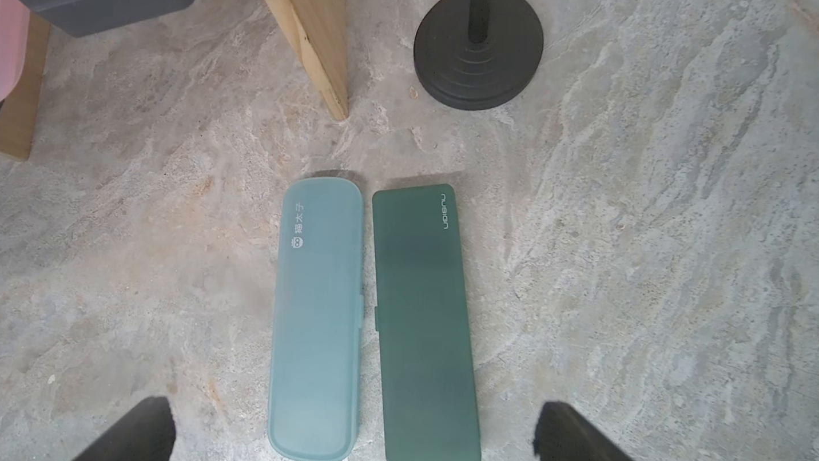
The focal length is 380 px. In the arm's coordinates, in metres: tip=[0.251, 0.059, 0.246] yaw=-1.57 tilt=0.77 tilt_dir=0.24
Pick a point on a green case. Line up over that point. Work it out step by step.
Green case: at (428, 380)
Going straight down, the gripper lands at: (416, 347)
Gap right in the picture ≈ 0.008 m
Gap up in the picture ≈ -0.023 m
Picture right, in the arm's axes = (cos(yaw), sin(yaw)) = (cos(-1.57), sin(-1.57)) = (0.001, -1.000)
Picture up, in the arm's axes = (-sin(yaw), cos(yaw)) = (1.000, 0.001)
Move = gap right * picture right + gap up * picture up = 0.008 * (0.001, -1.000) + (-0.023) * (1.000, 0.001) = (-0.023, -0.008) m
Goal = tip + move = (0.251, 0.059) + (-0.023, -0.008) = (0.228, 0.051) m
Length of the move = sqrt((-0.023)^2 + (-0.008)^2) = 0.024 m
Lined up before the move (within 0.02 m)? 0.024 >= 0.02, so no
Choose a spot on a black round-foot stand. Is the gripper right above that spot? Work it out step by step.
Black round-foot stand: at (473, 75)
Going straight down, the gripper lands at: (416, 347)
Gap right in the picture ≈ 0.059 m
Gap up in the picture ≈ 0.214 m
Picture right, in the arm's axes = (cos(yaw), sin(yaw)) = (cos(-1.57), sin(-1.57)) = (0.001, -1.000)
Picture up, in the arm's axes = (-sin(yaw), cos(yaw)) = (1.000, 0.001)
Move = gap right * picture right + gap up * picture up = 0.059 * (0.001, -1.000) + 0.214 * (1.000, 0.001) = (0.214, -0.059) m
Goal = tip + move = (0.251, 0.059) + (0.214, -0.059) = (0.465, 0.000) m
Length of the move = sqrt(0.214^2 + (-0.059)^2) = 0.222 m
Lined up (within 0.02 m)? 0.222 >= 0.02, so no
